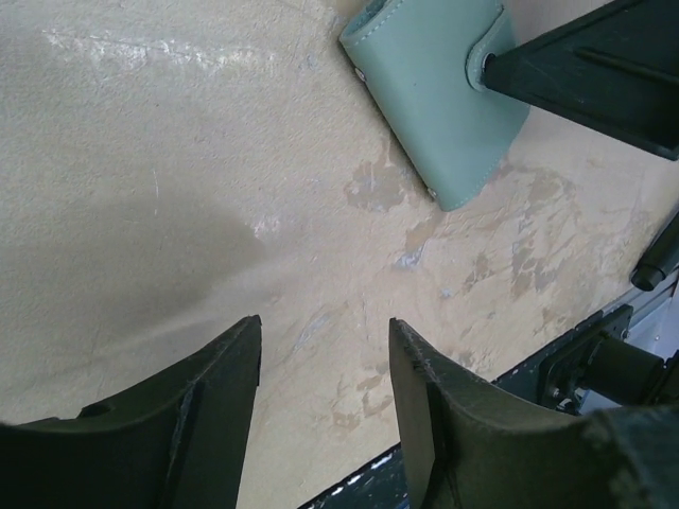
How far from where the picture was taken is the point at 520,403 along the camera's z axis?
76mm

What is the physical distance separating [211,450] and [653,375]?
457 millimetres

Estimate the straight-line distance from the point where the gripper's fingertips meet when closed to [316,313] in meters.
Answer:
0.05

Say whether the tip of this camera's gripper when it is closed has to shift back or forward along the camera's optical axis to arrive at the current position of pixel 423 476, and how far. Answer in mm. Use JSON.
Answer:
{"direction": "back", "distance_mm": 64}

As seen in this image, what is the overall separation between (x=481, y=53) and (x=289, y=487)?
0.791 ft

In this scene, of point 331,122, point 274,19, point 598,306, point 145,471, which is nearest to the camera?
point 145,471

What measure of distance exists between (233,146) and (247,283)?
55 millimetres

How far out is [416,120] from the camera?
176 millimetres

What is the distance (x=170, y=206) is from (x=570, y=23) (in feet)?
0.54

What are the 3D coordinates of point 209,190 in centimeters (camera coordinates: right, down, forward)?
(-4.9, -2.4, 14.9)

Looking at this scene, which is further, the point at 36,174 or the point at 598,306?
the point at 598,306

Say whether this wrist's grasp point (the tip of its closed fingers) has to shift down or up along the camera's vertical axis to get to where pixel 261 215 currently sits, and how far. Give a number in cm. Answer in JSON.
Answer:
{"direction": "up", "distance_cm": 4.1}

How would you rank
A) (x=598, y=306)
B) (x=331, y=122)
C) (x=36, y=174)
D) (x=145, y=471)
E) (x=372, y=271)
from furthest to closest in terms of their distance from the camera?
(x=598, y=306), (x=372, y=271), (x=331, y=122), (x=36, y=174), (x=145, y=471)

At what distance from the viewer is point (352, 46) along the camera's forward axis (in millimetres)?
151

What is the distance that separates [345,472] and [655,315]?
1.882ft

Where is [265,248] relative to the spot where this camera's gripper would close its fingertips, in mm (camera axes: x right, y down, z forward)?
(-25, -28, 22)

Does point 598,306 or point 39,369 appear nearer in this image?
point 39,369

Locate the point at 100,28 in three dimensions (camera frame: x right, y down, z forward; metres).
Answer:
(-0.069, -0.064, 0.115)

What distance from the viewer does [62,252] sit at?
0.415ft

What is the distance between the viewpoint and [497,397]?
7.9cm

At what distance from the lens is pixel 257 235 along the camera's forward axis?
16.6 centimetres

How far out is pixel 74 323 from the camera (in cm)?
13.5

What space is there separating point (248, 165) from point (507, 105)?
0.14 m

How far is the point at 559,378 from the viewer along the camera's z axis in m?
0.41

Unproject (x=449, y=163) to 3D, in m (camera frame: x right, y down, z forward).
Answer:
(0.049, -0.045, 0.197)

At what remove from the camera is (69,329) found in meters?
0.14

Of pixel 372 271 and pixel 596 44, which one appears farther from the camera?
pixel 372 271
